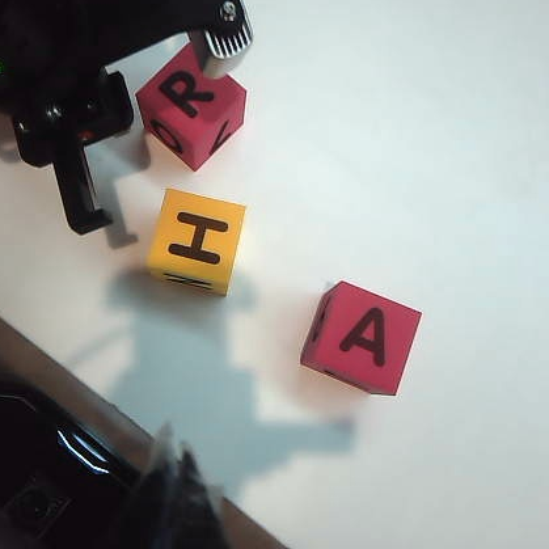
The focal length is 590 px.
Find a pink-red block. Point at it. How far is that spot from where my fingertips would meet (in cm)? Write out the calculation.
Where the fingertips would meet: pixel (175, 464), depth ≈ 9.6 cm
Pink-red block: pixel (193, 110), depth ≈ 37.4 cm
Forward = object depth − fingertip depth = 37.4 − 9.6 = 27.8 cm
Right of the fingertips ≈ -1.5 cm
Down from the fingertips ≈ -11.4 cm
Distance = √(forward² + right² + down²) = √(27.8² + (-1.5)² + (-11.4)²) = 30.1 cm
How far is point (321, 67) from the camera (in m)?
0.441
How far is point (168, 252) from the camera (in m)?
0.352
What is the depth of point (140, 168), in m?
0.416
